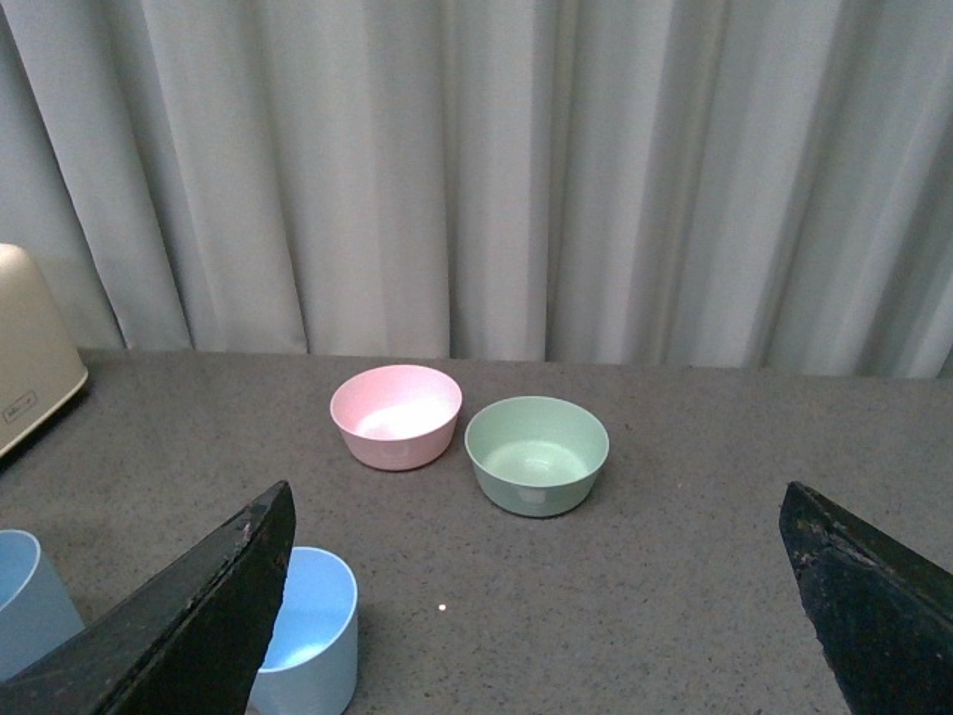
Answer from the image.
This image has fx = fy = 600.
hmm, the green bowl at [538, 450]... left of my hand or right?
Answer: Right.
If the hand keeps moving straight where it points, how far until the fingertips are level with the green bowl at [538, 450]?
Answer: 35.6 centimetres.
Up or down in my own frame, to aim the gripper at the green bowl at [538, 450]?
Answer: Down.
